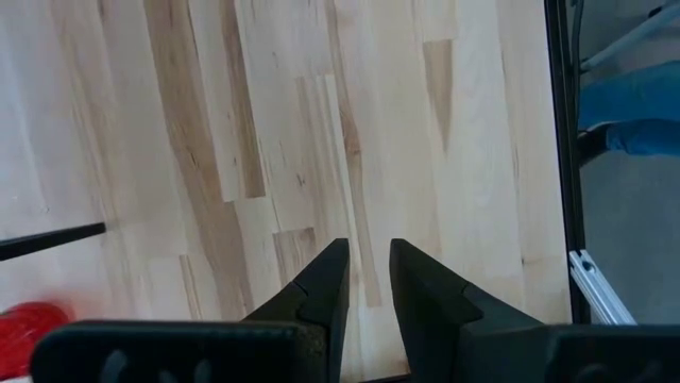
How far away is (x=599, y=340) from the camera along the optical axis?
0.04 m

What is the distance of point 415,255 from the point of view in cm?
9.0

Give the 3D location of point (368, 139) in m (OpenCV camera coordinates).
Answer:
(0.027, -0.057, 0.358)

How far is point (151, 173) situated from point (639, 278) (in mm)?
1628

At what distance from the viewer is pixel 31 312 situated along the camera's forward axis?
1.106 ft

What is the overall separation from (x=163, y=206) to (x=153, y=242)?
0.126 feet

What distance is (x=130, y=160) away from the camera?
0.35 metres

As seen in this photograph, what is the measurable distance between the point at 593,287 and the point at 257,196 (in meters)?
0.37

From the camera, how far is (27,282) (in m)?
0.35

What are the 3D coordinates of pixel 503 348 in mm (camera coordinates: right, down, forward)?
(22, 21, 46)

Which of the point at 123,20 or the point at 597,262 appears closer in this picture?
the point at 123,20

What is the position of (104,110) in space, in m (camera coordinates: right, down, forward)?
(-0.238, -0.085, 0.342)

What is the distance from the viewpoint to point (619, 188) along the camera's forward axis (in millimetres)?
1232

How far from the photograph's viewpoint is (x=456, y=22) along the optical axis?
0.35 meters

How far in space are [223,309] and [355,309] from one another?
141mm

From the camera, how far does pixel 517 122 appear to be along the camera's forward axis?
365mm

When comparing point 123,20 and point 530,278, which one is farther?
point 530,278

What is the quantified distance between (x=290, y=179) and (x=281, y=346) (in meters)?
0.33

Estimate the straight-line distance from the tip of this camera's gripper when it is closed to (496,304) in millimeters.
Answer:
48

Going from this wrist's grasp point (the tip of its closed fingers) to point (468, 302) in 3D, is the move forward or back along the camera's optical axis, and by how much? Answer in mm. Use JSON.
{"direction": "back", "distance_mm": 43}

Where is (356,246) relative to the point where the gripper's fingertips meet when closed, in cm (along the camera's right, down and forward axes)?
(0.5, 3.6, 25.8)

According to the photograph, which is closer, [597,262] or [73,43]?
[73,43]

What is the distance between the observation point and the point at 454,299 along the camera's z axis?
6.7 cm

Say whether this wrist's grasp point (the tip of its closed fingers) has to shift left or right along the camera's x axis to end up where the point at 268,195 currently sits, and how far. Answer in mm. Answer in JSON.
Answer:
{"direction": "left", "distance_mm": 87}

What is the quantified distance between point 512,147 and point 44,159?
48.3 cm
